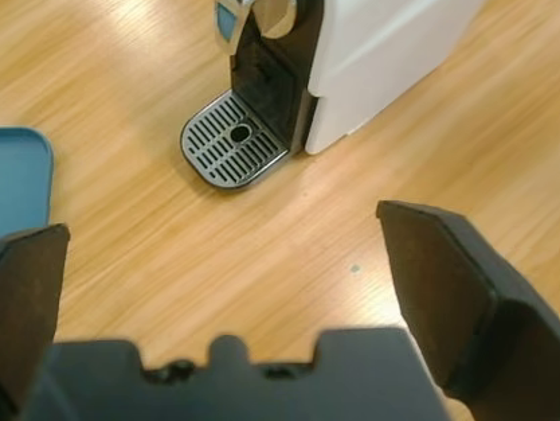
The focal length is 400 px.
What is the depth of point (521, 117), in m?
0.377
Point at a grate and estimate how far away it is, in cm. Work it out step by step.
Pixel: (228, 145)
Opposite edges: (200, 112), (257, 178)
Apparent span = √((257 - 200)² + (178 - 112)²) = 87 px
Physical span ≈ 8.3 cm
Distance from the camera = focal length × physical span / apparent span = 400 × 8.3 / 87 = 38.2 cm
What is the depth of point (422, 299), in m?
0.096
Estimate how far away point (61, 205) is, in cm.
38.1
